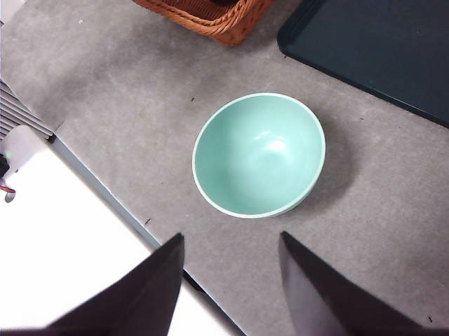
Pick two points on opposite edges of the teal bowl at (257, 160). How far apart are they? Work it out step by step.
Actual span ≈ 12.3 cm
Opposite edges: (193, 155), (324, 155)
Span in the image = 324 - 193 = 131 px
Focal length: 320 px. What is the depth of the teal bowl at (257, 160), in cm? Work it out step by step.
Distance from the camera = focal length × actual span / span in the image = 320 × 12.3 / 131 = 30.0 cm
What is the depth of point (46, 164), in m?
0.43
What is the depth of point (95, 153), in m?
0.41
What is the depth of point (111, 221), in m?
0.37
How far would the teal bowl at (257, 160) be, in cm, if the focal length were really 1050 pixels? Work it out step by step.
Distance from the camera = focal length × actual span / span in the image = 1050 × 12.3 / 131 = 98.6 cm
